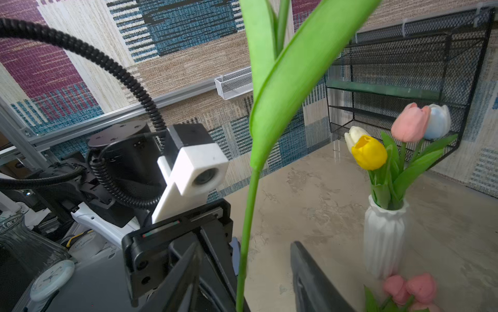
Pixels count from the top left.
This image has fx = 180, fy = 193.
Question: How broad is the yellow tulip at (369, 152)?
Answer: About 4.2 centimeters across.

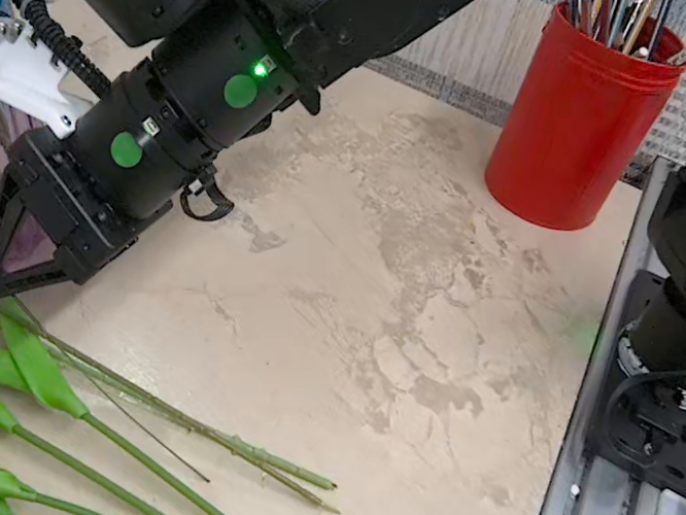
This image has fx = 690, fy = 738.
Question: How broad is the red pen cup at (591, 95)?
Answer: About 10.2 centimeters across.

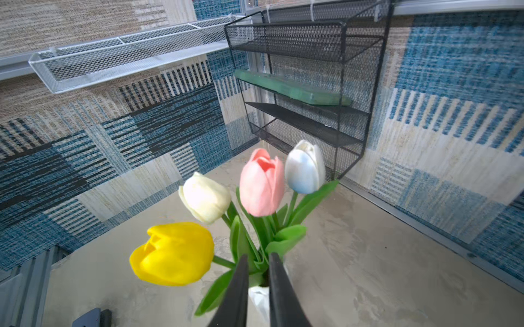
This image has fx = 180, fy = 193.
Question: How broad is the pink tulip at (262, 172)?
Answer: About 3.0 centimeters across.

